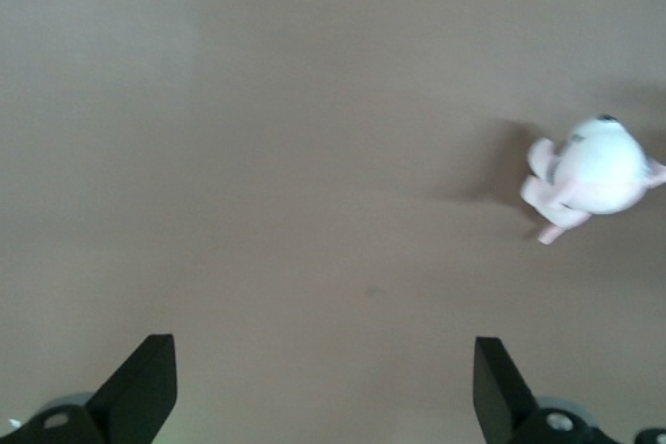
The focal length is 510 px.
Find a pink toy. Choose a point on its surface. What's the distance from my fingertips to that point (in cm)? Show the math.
Where the fingertips would meet: pixel (324, 366), depth ≈ 16.4 cm
Pink toy: pixel (601, 175), depth ≈ 55.9 cm
Forward = object depth - fingertip depth = 55.9 - 16.4 = 39.5 cm
Right of the fingertips ≈ 28.2 cm
Down from the fingertips ≈ -6.2 cm
Total distance = √(forward² + right² + down²) = √(39.5² + 28.2² + (-6.2)²) = 48.9 cm
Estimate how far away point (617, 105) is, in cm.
71.6
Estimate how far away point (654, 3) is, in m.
0.703
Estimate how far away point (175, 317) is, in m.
0.689
